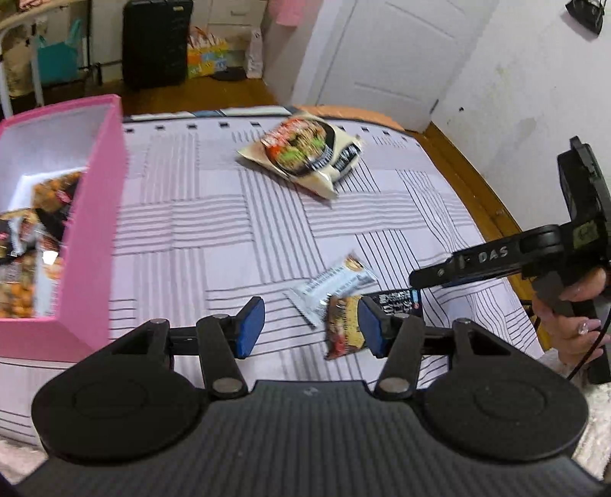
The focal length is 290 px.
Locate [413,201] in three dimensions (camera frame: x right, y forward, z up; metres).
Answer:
(0.170, 0.440, 0.057)

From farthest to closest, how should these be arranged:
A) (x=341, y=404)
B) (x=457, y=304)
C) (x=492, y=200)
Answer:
(x=492, y=200) → (x=457, y=304) → (x=341, y=404)

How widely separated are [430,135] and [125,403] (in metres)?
2.00

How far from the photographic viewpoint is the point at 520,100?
109.9 centimetres

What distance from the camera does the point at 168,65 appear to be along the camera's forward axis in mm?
1165

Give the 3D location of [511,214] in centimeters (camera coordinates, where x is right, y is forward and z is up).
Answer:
(114.6, 131.7, 12.4)

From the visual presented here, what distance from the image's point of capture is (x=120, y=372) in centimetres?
5.6

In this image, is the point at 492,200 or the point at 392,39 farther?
the point at 492,200

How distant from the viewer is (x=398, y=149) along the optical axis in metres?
0.53

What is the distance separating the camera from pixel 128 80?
1.10 metres

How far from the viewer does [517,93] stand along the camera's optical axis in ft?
3.62

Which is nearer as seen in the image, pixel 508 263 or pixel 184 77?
pixel 508 263

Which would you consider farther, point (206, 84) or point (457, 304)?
point (206, 84)

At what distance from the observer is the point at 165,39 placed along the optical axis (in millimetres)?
1025

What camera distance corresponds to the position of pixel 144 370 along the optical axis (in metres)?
0.06

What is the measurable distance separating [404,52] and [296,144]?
4.194ft

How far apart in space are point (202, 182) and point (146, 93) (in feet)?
4.22

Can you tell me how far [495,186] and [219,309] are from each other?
1659 millimetres

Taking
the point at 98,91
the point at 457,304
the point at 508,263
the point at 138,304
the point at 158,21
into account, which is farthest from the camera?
the point at 98,91

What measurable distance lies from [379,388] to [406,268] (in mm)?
313

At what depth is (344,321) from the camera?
0.831ft

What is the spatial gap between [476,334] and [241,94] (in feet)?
5.21

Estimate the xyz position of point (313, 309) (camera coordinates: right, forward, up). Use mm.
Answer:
(4, 264, -69)
